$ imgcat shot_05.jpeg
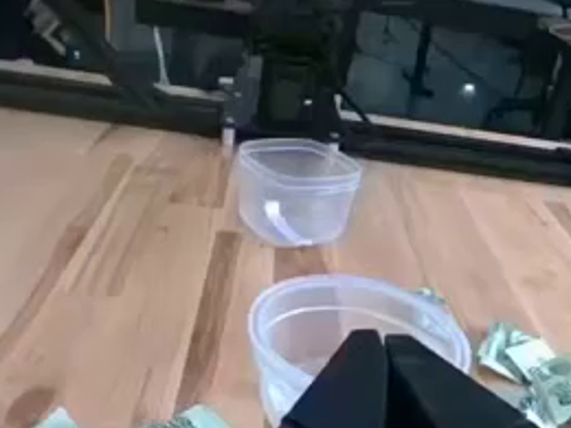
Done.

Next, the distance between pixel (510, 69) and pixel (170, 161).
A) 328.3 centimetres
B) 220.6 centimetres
A
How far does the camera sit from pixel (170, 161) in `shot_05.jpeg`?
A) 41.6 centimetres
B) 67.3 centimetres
B
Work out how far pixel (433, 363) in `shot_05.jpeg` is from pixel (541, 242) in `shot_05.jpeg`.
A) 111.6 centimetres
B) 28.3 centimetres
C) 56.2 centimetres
C
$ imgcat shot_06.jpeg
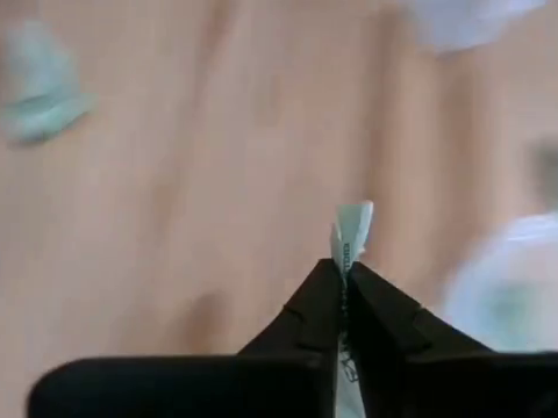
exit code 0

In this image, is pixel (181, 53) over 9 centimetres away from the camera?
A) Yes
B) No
A
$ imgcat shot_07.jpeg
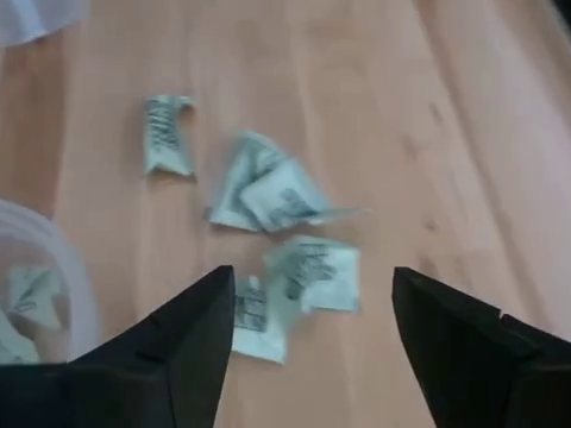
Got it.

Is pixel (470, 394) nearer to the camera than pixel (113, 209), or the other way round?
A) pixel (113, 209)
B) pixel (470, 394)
B
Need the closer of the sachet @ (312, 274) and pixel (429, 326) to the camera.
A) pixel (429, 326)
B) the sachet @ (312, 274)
A
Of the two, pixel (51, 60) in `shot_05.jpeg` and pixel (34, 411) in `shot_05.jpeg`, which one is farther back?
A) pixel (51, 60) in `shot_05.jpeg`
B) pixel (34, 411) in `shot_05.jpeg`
A
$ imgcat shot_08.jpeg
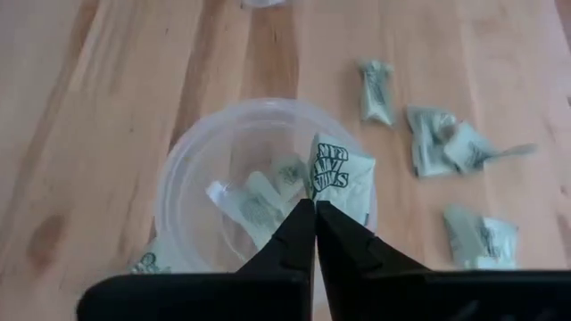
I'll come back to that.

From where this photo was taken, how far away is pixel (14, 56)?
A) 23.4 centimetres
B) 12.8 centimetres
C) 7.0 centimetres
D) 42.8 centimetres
A
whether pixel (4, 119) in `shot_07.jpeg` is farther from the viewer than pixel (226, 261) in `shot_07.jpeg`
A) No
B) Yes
B
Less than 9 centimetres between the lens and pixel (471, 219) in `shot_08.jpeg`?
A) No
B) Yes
A
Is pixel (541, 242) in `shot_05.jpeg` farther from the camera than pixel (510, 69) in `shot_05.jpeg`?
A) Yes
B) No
B
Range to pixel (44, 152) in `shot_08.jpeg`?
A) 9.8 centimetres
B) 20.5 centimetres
B
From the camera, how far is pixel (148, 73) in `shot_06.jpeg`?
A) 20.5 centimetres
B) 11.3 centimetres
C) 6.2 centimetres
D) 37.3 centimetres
A
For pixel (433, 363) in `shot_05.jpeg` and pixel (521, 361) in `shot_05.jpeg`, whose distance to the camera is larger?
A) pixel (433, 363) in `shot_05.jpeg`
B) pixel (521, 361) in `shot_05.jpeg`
B
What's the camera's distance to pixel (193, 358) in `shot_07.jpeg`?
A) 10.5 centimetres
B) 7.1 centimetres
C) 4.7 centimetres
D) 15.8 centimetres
B
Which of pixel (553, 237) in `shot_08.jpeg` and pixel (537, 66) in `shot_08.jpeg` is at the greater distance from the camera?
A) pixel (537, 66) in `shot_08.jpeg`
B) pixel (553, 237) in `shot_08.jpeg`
A
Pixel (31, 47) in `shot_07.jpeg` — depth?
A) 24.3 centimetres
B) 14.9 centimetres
A
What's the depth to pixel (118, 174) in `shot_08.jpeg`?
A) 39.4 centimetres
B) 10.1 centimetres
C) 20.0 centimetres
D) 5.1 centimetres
C
